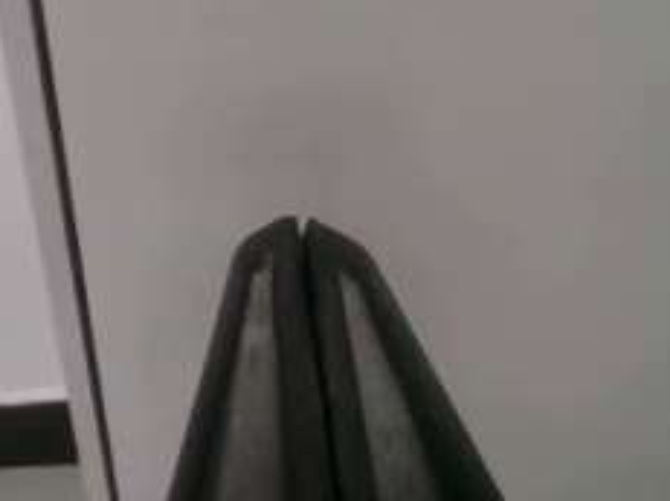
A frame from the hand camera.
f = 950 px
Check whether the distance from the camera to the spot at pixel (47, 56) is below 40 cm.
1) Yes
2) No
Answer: 1
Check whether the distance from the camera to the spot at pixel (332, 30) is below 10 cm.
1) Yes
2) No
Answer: 2
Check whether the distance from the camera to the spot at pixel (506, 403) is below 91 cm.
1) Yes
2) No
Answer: 1
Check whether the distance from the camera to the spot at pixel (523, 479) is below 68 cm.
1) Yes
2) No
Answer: 1
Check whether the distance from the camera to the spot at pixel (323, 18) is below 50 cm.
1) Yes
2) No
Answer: 1
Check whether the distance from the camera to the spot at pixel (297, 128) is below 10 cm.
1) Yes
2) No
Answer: 2
